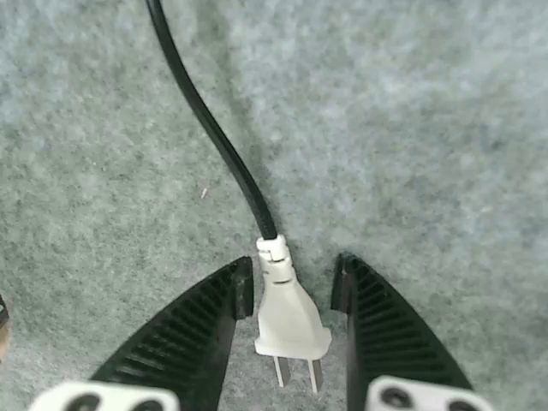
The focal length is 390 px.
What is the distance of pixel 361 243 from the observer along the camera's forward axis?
0.110 metres

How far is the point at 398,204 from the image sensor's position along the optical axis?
101 millimetres

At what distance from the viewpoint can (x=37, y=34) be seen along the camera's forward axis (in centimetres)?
10.7

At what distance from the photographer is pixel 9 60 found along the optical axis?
0.372 feet

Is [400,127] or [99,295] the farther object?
[99,295]

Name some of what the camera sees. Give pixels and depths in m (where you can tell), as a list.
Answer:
- white plug (287, 319)
- mat (428, 128): 0.091 m

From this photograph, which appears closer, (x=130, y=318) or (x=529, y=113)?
(x=529, y=113)

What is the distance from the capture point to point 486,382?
12.0 centimetres

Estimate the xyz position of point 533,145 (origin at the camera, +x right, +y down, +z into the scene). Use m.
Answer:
(0.056, -0.013, 0.086)

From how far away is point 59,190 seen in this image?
132 mm

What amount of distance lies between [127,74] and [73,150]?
0.115ft

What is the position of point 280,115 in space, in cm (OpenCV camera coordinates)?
(-0.1, -2.3, 9.9)

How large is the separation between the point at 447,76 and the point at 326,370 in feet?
0.340

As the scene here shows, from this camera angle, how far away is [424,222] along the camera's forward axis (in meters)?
0.102

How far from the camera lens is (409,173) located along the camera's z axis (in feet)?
0.318

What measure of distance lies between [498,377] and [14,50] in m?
0.173

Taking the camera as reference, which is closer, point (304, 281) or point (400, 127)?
point (400, 127)

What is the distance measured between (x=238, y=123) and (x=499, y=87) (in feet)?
0.202
